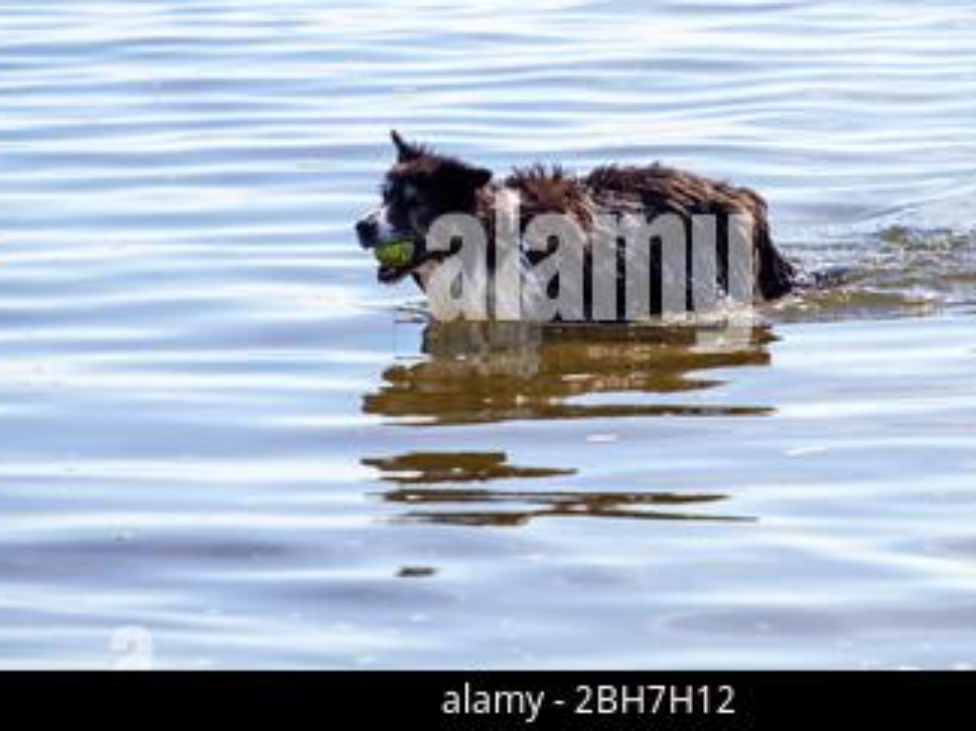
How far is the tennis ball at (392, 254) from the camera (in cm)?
1089.8
